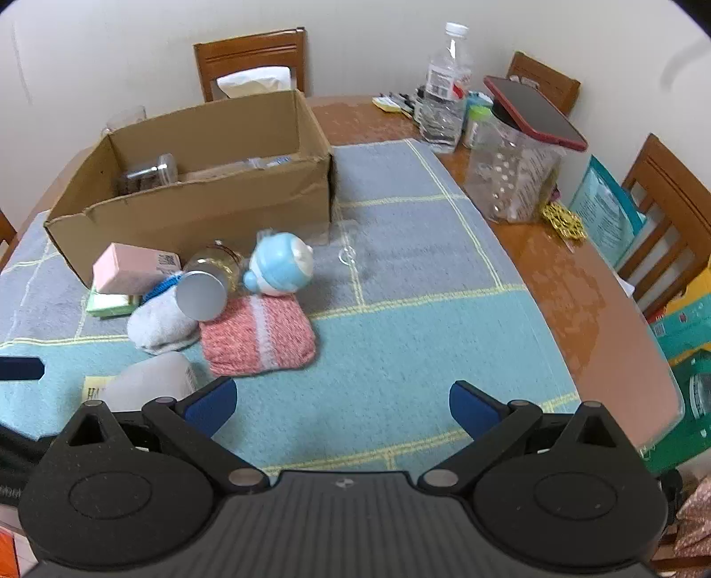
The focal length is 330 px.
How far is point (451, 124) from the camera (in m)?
0.433
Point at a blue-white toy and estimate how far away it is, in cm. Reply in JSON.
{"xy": [282, 262], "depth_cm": 22.1}
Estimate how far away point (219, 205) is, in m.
0.256
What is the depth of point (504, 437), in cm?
6.8
